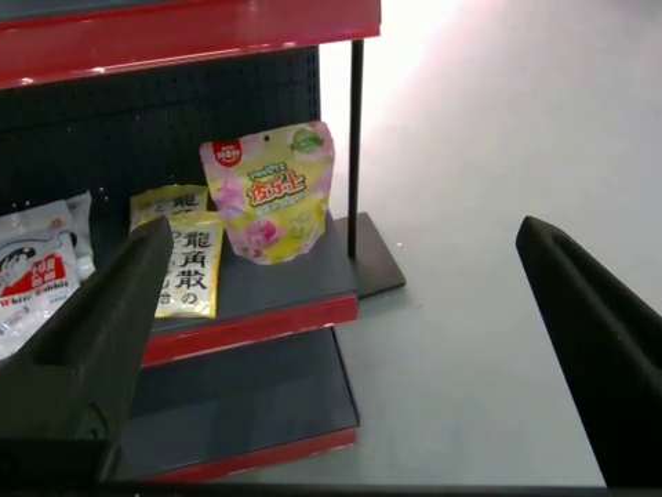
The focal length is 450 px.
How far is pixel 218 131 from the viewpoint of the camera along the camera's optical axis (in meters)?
0.75

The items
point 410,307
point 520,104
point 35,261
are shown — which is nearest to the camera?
point 35,261

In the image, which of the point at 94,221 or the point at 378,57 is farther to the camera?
the point at 378,57

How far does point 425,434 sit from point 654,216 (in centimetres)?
112.4

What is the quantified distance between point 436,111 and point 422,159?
10.80 inches

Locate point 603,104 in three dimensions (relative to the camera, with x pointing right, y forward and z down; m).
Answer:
(1.088, 1.864, -0.576)

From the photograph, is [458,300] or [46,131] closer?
[46,131]

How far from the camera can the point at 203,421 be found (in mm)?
941

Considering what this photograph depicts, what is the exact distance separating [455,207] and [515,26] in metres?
1.20

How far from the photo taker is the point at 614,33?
7.106ft

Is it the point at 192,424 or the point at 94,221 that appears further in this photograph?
the point at 192,424

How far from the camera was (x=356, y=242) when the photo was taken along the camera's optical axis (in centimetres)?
133.5

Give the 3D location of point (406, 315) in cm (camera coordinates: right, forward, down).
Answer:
(20.1, 121.8, 18.0)

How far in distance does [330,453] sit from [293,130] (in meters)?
0.73

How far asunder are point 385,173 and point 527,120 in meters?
0.64

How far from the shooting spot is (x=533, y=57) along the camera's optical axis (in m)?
2.00

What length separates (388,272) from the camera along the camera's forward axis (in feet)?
4.20

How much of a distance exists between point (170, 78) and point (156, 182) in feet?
0.65

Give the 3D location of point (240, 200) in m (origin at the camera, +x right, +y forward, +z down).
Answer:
(-0.121, 0.609, -0.063)

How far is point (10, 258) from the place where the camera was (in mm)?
638

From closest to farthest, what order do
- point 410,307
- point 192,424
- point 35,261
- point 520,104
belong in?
point 35,261 → point 192,424 → point 410,307 → point 520,104

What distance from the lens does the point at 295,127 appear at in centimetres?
59.3

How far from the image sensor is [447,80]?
73.46 inches
